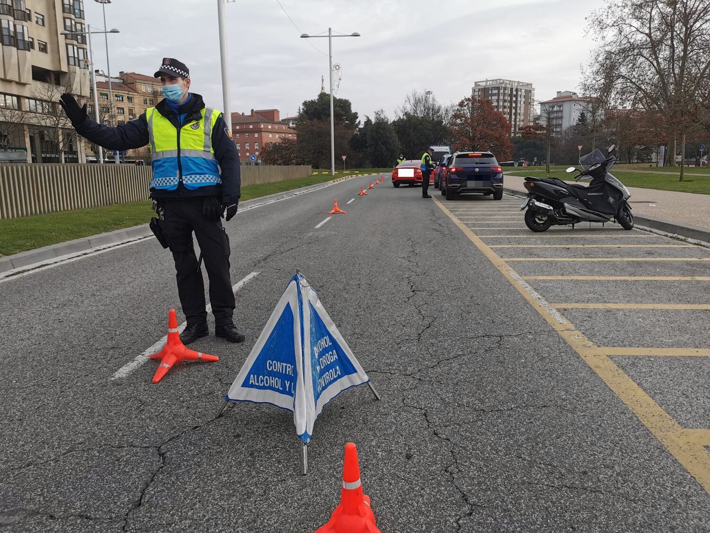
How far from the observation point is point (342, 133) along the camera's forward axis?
7856cm

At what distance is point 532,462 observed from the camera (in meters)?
2.79

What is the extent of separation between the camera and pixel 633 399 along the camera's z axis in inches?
137

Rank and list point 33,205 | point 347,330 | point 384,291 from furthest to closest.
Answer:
point 33,205 > point 384,291 > point 347,330

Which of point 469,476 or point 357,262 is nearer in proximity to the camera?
point 469,476

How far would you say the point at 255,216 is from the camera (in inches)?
623

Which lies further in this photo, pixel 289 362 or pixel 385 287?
pixel 385 287

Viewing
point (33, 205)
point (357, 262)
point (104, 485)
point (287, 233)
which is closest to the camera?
point (104, 485)

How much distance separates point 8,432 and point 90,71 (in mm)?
65156

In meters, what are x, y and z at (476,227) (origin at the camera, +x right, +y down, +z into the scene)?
(2.70, -0.87, 12.17)

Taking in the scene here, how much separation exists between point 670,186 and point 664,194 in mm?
5123

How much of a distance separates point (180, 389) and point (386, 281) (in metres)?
3.62

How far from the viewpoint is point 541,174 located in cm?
3884

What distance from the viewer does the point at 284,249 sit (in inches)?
374

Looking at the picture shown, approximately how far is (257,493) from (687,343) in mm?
3774

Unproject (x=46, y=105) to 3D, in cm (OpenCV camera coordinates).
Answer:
(-2583, -1344, 4609)

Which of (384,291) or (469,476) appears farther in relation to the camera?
(384,291)

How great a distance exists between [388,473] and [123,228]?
10.6 metres

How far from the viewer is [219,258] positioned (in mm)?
4707

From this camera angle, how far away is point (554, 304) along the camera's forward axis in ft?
18.8

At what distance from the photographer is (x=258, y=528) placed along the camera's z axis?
7.60ft

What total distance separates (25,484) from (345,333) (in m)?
2.72

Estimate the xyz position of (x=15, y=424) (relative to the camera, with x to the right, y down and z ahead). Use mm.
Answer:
(-2013, 934, 3262)
